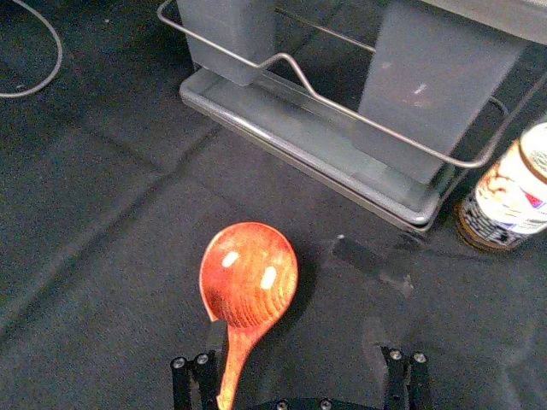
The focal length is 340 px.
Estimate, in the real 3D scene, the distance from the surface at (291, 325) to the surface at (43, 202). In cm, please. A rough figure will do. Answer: Roughly 22 centimetres.
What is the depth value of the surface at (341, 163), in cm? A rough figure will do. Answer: 27 centimetres from the camera.
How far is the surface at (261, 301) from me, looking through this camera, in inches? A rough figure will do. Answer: It's about 8 inches away.
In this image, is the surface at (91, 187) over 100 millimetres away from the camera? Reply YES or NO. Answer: YES
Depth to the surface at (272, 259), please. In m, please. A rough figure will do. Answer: Approximately 0.21 metres.
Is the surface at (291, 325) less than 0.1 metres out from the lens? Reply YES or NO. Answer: NO
